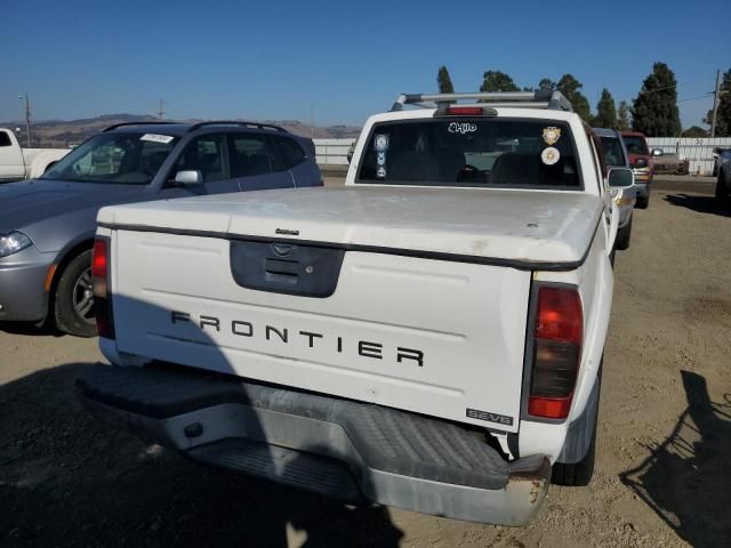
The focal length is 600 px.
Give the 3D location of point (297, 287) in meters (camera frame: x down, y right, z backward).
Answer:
(0.05, -0.26, -2.30)

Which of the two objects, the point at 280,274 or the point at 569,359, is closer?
the point at 569,359

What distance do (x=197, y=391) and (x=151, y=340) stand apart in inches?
14.9

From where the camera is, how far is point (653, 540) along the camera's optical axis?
2.69m

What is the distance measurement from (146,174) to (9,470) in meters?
3.33

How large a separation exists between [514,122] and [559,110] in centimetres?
36

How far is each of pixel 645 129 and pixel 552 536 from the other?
189 ft

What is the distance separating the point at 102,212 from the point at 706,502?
319 cm

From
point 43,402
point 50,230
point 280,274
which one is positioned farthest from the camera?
point 50,230

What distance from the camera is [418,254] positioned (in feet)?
6.83

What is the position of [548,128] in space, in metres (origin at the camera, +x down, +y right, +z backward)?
(-1.02, 1.28, -4.19)

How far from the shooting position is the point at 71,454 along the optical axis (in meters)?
3.37

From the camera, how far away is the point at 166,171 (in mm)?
5793

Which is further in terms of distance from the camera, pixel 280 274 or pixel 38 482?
pixel 38 482

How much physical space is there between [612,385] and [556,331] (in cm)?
271

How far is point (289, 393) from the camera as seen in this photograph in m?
2.46

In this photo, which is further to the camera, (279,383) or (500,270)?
(279,383)

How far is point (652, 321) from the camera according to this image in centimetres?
588

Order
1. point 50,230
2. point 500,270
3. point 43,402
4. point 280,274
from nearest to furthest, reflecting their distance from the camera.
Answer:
1. point 500,270
2. point 280,274
3. point 43,402
4. point 50,230

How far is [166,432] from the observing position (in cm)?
241

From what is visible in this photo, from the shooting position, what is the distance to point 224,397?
2.47 metres

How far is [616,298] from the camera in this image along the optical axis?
6688mm

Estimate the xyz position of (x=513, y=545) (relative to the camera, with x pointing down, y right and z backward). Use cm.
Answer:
(121, 66, -268)
